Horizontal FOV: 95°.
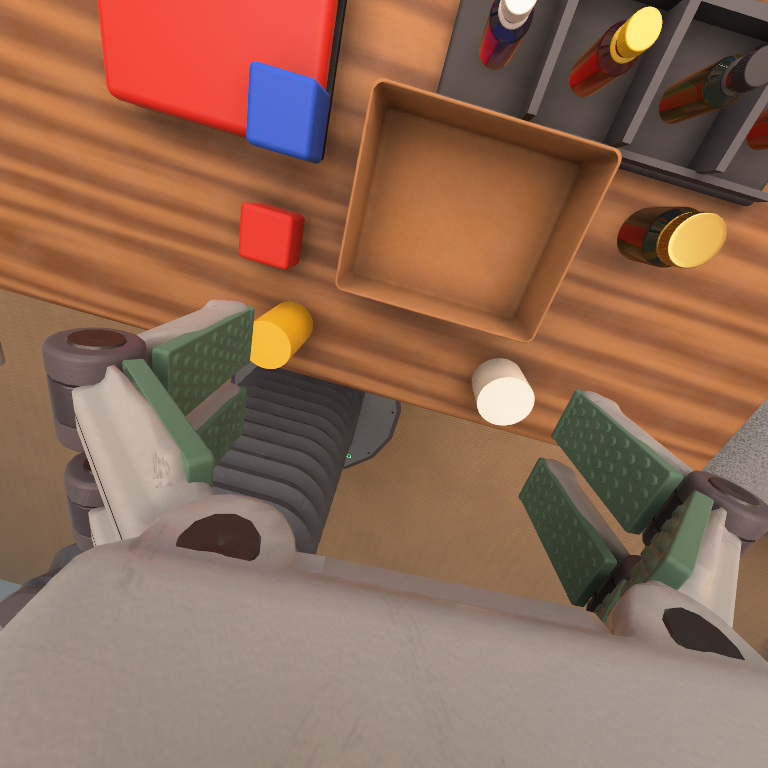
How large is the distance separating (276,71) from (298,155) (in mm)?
60

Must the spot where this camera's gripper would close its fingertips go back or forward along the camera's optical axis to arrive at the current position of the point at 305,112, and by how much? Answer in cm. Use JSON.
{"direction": "forward", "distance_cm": 17.1}

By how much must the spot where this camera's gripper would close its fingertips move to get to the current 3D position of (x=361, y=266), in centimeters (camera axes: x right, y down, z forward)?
(-3.5, -15.8, 31.1)

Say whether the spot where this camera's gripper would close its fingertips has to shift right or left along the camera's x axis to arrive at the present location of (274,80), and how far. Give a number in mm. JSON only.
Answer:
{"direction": "left", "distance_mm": 98}

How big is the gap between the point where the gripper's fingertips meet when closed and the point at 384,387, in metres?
0.390

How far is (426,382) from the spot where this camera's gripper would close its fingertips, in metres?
0.383

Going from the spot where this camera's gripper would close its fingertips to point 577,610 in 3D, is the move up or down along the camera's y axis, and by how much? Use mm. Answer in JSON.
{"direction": "down", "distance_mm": 19}

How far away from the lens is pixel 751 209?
0.373 meters

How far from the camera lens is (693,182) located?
35.7 centimetres

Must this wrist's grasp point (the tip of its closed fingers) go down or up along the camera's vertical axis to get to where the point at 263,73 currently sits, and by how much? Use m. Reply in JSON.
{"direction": "up", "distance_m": 0.269}

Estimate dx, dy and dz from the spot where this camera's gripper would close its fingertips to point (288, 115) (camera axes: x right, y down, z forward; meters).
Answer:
(-0.089, -0.243, 0.174)

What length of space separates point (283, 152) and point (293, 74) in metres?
0.057

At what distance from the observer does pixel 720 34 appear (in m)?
0.310

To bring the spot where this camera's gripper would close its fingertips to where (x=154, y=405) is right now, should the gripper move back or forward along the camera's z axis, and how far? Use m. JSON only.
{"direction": "back", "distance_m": 0.073}

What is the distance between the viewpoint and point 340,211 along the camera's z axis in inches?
16.43

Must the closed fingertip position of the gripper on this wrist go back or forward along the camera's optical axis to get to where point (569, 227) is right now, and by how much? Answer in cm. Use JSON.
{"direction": "forward", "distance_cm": 22.5}

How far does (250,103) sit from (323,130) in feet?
0.218

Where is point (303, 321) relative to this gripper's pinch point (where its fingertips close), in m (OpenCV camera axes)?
(-0.111, -0.091, 0.324)

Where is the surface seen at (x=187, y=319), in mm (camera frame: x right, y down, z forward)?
(-51, -17, 90)

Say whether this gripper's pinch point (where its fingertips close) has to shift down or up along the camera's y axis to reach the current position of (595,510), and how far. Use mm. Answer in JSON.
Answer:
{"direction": "down", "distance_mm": 31}
